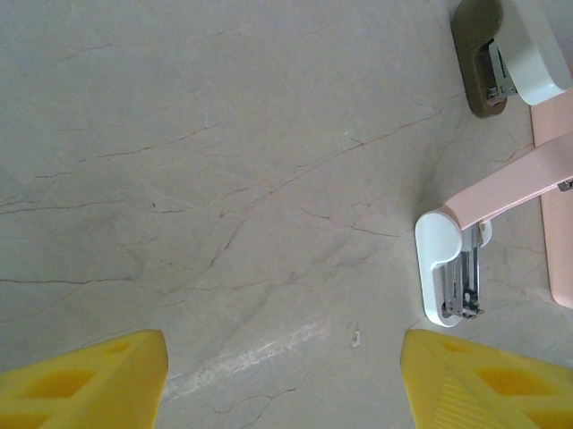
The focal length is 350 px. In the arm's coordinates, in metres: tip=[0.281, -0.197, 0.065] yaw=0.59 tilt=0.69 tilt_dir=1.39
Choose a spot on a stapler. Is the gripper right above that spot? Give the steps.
Stapler: pixel (510, 55)
Going straight down, the gripper lands at: (220, 310)
Error right in the picture: about 0.143 m
Error up in the picture: about 0.118 m
Picture right, in the arm's axes = (cos(yaw), sin(yaw)) = (cos(0.59), sin(0.59)) = (0.831, 0.556)
Picture up, in the arm's axes = (-sin(yaw), cos(yaw)) = (-0.556, 0.831)
Move = error right * picture right + error up * picture up = 0.143 * (0.831, 0.556) + 0.118 * (-0.556, 0.831) = (0.053, 0.178) m
Target = tip + move = (0.281, -0.197) + (0.053, 0.178) = (0.334, -0.019) m
Length of the move = sqrt(0.053^2 + 0.178^2) = 0.186 m
Lined up (within 0.02 m)? 0.186 >= 0.02, so no
